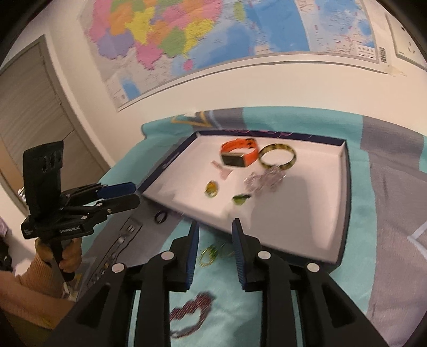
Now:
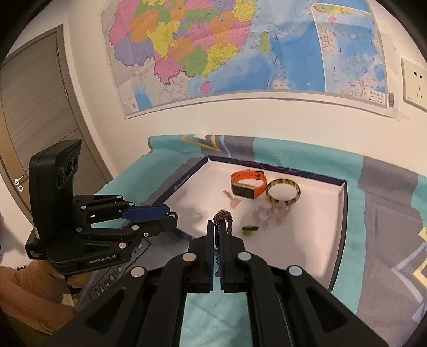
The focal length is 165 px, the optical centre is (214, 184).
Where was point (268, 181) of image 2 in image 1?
[260, 148]
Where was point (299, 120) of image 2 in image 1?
[287, 83]
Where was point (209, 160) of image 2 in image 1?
[198, 135]
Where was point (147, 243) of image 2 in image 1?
[138, 225]
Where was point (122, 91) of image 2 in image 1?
[110, 85]
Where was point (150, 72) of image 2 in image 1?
[134, 61]
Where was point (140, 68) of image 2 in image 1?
[124, 59]
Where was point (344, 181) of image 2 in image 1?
[344, 141]
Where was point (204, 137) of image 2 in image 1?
[193, 115]
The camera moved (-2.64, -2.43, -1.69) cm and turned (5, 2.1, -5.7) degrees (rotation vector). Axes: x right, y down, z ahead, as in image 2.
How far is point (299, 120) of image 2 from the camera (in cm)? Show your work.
Same point in image 1: (287, 83)
Lens distortion: too large to triangulate
Depth by eye ≈ 28.5 cm
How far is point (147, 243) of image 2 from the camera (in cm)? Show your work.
Same point in image 1: (138, 225)
Lens distortion: too large to triangulate
Depth by eye ≈ 25.3 cm
